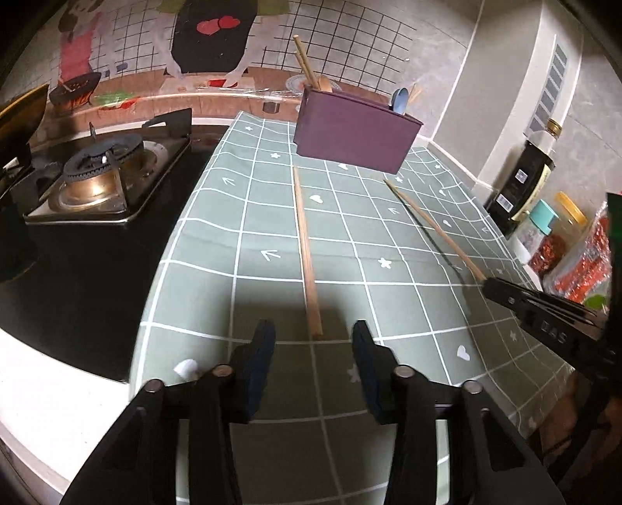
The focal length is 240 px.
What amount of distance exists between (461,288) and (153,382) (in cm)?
26.2

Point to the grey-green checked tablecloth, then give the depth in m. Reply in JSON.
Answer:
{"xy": [249, 232], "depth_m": 0.195}

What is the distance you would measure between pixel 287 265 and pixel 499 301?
0.17 meters

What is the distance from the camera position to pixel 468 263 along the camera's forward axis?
0.797 ft

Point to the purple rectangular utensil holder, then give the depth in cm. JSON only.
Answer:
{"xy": [355, 138], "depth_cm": 31.6}

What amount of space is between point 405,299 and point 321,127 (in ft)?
0.83

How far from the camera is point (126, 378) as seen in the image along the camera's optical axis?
0.09 m

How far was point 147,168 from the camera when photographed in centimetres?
22.0

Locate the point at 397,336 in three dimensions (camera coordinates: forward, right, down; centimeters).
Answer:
(16.1, 6.2, 5.3)

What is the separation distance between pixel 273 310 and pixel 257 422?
2.85 inches

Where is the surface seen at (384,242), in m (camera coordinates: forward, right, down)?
(0.233, 0.073, -0.021)

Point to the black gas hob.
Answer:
(97,183)

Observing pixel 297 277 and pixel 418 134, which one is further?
pixel 418 134

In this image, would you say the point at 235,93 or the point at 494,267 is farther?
the point at 235,93

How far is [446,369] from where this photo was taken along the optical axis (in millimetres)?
147

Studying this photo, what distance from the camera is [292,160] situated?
31.0cm

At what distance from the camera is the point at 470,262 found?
241 millimetres

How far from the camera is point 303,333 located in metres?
0.15

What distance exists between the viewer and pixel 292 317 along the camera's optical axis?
0.15 metres
